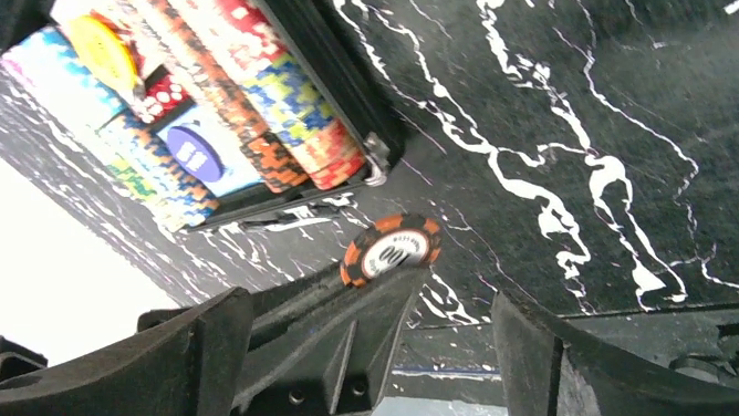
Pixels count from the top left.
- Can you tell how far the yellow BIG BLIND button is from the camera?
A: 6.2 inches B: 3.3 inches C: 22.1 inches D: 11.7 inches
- D
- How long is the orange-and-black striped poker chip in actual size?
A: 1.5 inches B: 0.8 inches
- A
